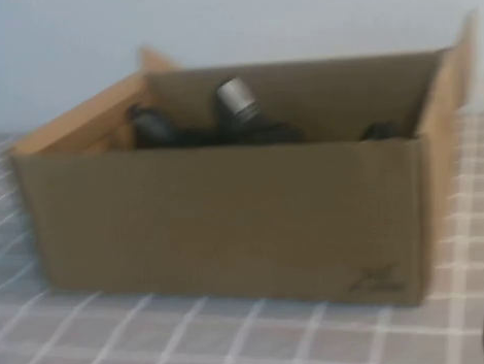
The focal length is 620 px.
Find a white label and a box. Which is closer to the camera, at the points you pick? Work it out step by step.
White label: pixel (234, 93), depth ≈ 56.2 cm
Box: pixel (330, 218), depth ≈ 42.0 cm
Compare the depths: 42.0 < 56.2
Closer to the camera: box
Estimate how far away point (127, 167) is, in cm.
44.7
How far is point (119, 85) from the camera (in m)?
0.608
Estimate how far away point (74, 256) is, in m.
0.501
